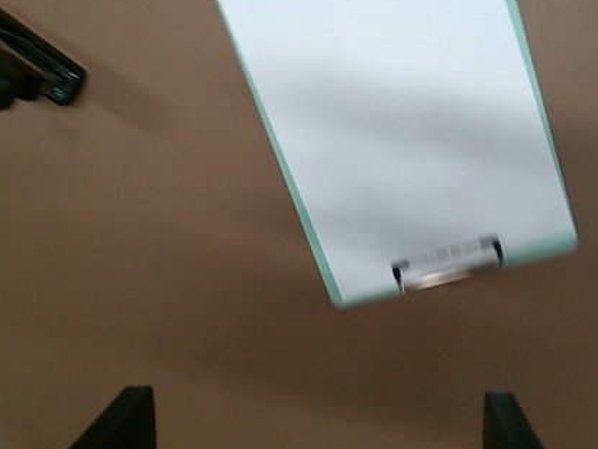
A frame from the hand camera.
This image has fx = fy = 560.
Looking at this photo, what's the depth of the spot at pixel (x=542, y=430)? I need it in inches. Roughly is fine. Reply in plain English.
Maybe 20in.
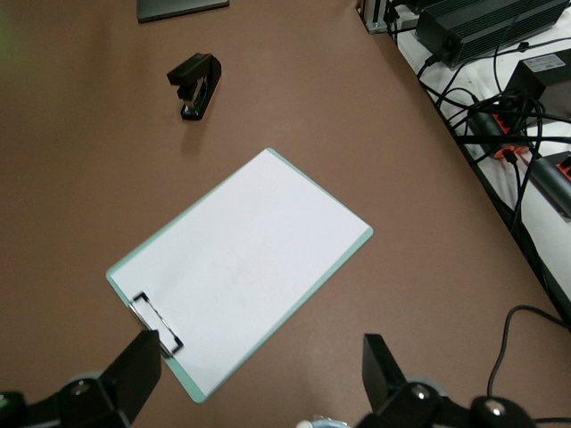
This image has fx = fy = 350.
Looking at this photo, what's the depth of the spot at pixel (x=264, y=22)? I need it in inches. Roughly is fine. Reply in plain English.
Maybe 29in.
